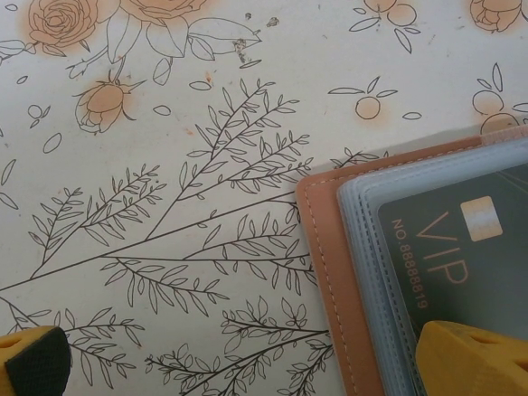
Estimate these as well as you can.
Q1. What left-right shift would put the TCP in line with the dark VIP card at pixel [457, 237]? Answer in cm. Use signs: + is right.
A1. 5.9

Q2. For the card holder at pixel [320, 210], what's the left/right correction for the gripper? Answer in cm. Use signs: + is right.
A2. 2.5

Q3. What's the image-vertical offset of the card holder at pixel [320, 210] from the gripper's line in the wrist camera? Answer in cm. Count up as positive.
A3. 2.3

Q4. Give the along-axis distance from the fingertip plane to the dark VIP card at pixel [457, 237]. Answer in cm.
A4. 1.6

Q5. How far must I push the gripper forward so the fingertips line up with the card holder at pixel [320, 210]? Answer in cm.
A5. 3.4

